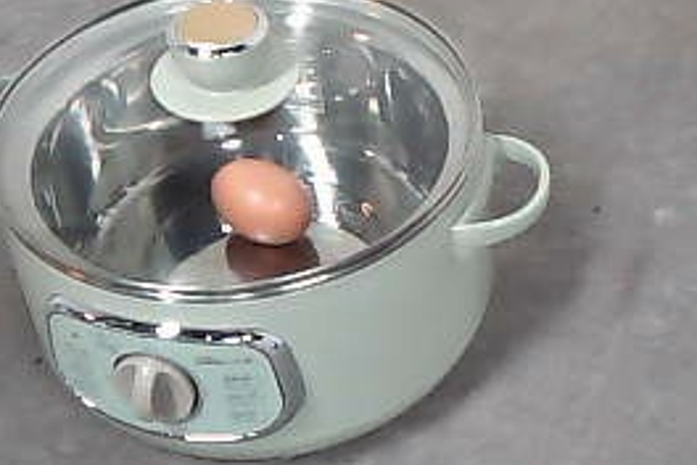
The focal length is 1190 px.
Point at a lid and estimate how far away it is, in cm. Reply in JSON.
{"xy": [320, 80], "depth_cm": 63.5}
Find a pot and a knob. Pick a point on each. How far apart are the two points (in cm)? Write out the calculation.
Pot: pixel (231, 347), depth ≈ 51.6 cm
Knob: pixel (162, 392), depth ≈ 52.7 cm
Difference in the image plane ≈ 3.8 cm
Depth difference = 52.7 - 51.6 = 1.1 cm
Distance = √(difference in the image plane² + depth difference²) = √(3.8² + 1.1²) = 4.0 cm
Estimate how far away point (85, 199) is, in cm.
61.7
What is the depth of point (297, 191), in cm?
62.0
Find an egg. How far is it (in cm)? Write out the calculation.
Position in the image: (260, 199)
Edges: (215, 202), (310, 202)
Span in the image = 310 - 215 = 95 px
Actual span ≈ 4.9 cm
Distance from the camera = focal length · actual span / span in the image = 1190 · 4.9 / 95 = 61.4 cm
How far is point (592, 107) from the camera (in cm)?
78.5
